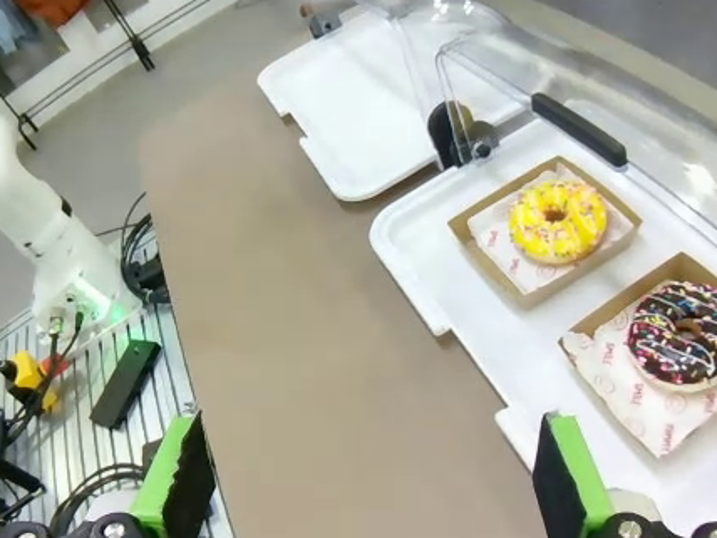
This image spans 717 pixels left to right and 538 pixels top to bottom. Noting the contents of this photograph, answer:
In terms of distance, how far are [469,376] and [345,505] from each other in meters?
0.153

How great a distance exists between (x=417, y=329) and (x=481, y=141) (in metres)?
0.215

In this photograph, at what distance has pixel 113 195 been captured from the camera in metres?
2.660

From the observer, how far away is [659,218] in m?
0.518

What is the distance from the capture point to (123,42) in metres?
3.698

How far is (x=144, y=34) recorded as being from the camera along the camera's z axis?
3712mm

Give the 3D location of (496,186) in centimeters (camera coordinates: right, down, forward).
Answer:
(14.6, -8.6, 62.6)

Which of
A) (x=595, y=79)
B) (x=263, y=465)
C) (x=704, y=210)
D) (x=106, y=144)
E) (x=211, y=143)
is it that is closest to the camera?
(x=704, y=210)

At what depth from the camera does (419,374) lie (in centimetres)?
54.0

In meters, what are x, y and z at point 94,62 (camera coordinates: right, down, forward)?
(-1.789, -1.397, 3.687)

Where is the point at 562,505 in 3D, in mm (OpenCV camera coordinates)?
(41, 47, 110)

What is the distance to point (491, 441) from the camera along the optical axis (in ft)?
1.546

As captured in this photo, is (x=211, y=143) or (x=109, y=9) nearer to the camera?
(x=211, y=143)

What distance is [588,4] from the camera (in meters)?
2.548

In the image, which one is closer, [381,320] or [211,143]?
[381,320]

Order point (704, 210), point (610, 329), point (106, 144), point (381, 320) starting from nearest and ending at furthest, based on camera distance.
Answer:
point (704, 210), point (610, 329), point (381, 320), point (106, 144)

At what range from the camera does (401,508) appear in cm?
46.2

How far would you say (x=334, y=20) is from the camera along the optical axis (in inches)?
39.40

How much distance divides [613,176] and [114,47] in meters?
3.918

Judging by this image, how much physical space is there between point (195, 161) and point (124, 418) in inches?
16.50

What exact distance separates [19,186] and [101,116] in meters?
2.951

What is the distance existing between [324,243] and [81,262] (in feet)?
1.596

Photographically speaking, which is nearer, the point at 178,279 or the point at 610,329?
the point at 610,329
